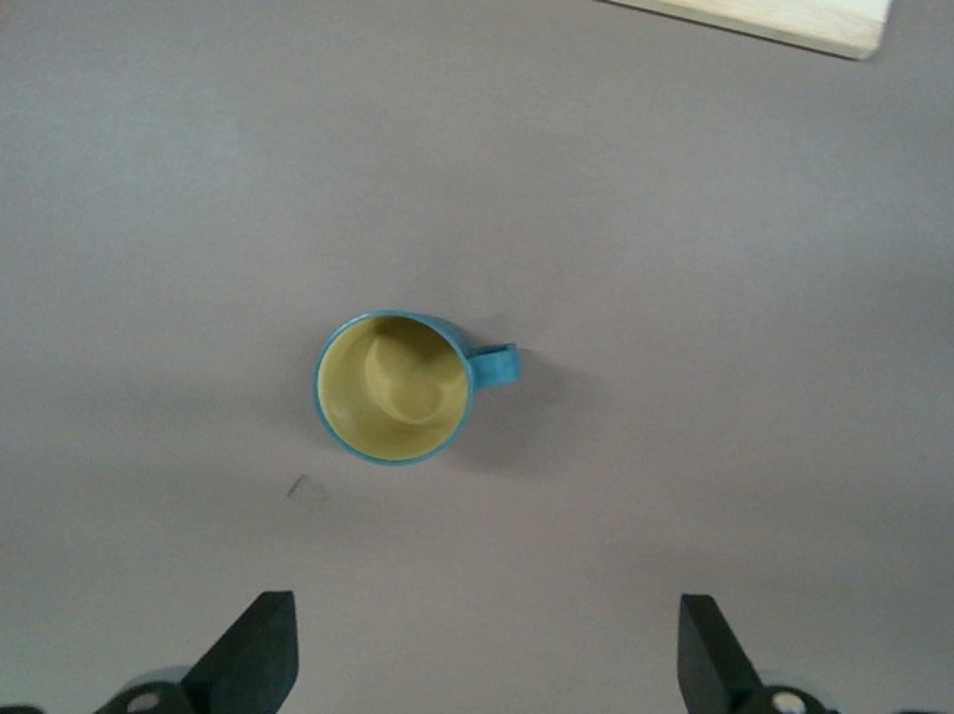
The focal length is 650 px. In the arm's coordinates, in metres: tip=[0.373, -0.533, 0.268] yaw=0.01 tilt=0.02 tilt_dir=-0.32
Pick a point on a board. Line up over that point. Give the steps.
Board: pixel (827, 14)
Spot straight below the gripper: (506, 440)
Gap right in the image ≈ 0.204 m
Gap up in the image ≈ 0.263 m
Image right, in the arm's axes = (cos(yaw), sin(yaw)) = (cos(0.01), sin(0.01)) = (1.000, 0.010)
Image up, in the arm's axes = (-sin(yaw), cos(yaw)) = (-0.010, 1.000)
Move = gap right · image right + gap up · image up = 0.204 · (1.000, 0.010) + 0.263 · (-0.010, 1.000) = (0.201, 0.265) m
New position = tip + move = (0.373, -0.533) + (0.201, 0.265) = (0.574, -0.268) m
Length of the move = √(0.201² + 0.265²) = 0.333 m
Lined up before moving (within 0.02 m)? 0.333 ≥ 0.02, so no
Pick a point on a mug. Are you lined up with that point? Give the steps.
Mug: pixel (398, 374)
Spot straight below the gripper: (506, 440)
Gap right in the image ≈ -0.071 m
Gap up in the image ≈ 0.047 m
Image right, in the arm's axes = (cos(yaw), sin(yaw)) = (cos(0.01), sin(0.01)) = (1.000, 0.010)
Image up, in the arm's axes = (-sin(yaw), cos(yaw)) = (-0.010, 1.000)
Move = gap right · image right + gap up · image up = -0.071 · (1.000, 0.010) + 0.047 · (-0.010, 1.000) = (-0.071, 0.046) m
New position = tip + move = (0.373, -0.533) + (-0.071, 0.046) = (0.302, -0.487) m
Length of the move = √((-0.071)² + 0.046²) = 0.085 m
Lined up (within 0.02 m)? 0.085 ≥ 0.02, so no
